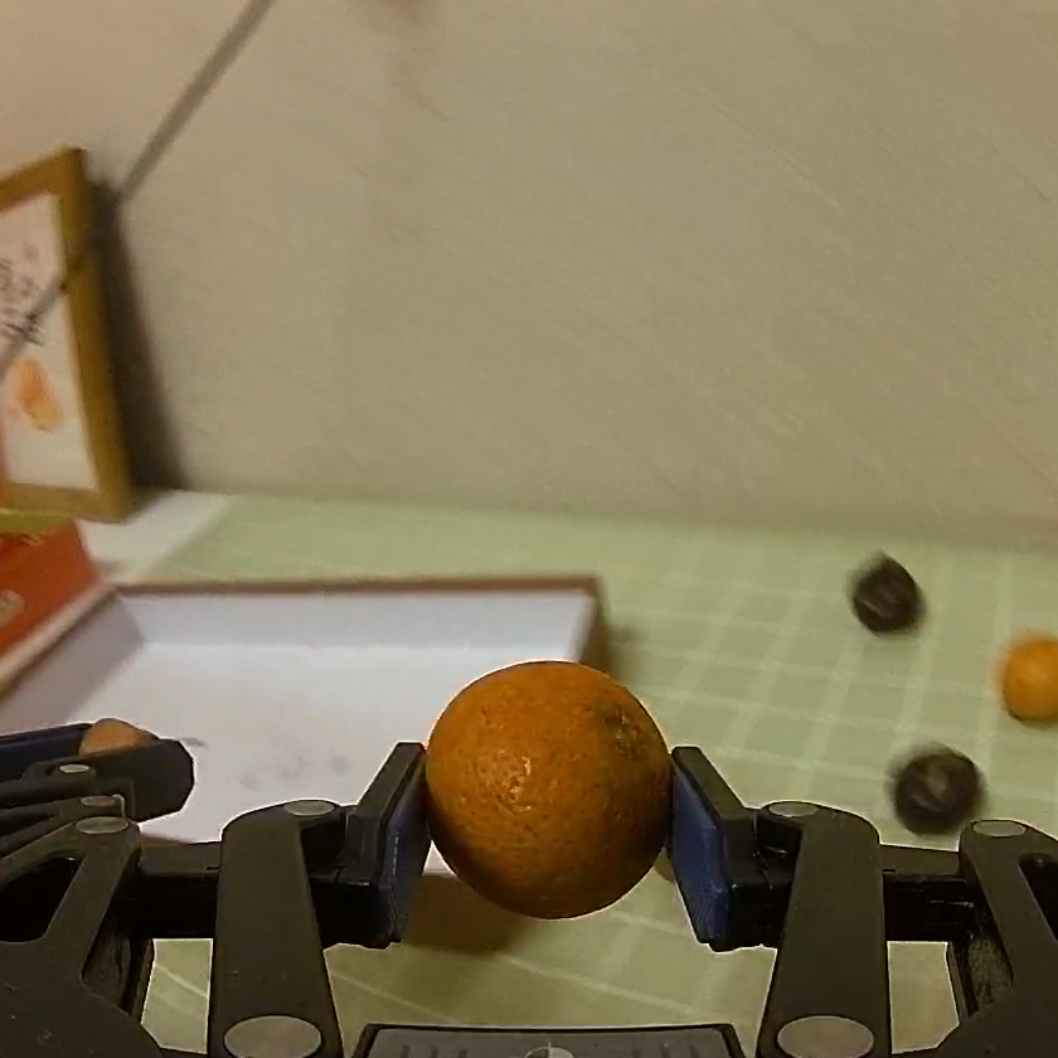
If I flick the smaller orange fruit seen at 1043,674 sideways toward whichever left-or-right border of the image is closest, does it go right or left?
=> right
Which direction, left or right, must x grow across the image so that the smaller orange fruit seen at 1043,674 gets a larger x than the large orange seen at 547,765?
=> right
